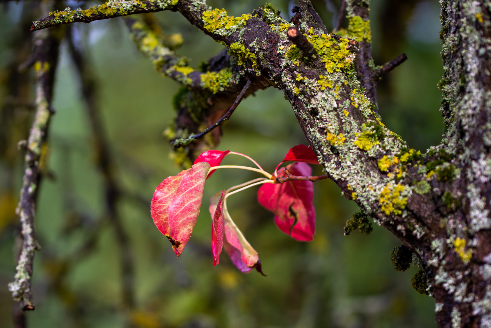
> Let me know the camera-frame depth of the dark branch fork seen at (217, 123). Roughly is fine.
0.24 m
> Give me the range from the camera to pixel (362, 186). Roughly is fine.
0.21 m
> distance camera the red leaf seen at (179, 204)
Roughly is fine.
0.23 m
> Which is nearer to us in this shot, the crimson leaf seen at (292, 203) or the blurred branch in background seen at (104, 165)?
the crimson leaf
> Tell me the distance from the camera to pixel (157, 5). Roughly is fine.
0.25 m
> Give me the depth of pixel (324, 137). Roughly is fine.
0.22 m
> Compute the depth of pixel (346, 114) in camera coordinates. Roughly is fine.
0.22 m
